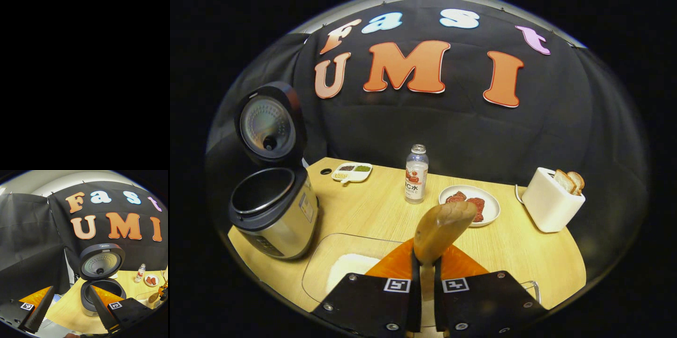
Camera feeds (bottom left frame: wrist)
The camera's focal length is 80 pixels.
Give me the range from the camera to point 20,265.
477 mm
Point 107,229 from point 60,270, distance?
932 mm
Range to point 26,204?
531 mm
